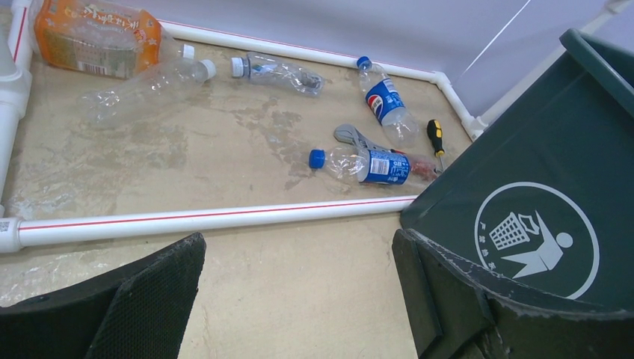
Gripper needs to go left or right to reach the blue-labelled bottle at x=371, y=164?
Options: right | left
right
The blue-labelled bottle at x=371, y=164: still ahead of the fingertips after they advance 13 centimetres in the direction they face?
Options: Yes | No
Yes
